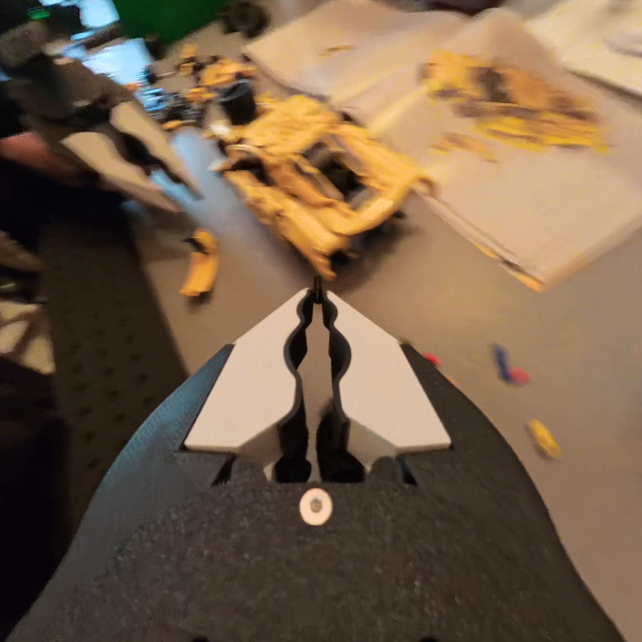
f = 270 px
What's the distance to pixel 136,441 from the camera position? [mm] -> 65 mm.
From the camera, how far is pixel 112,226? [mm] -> 310 mm.
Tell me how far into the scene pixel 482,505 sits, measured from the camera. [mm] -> 53 mm.
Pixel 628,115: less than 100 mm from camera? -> No.
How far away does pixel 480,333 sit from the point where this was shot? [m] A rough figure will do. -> 0.20 m.
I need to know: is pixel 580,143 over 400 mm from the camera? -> No.
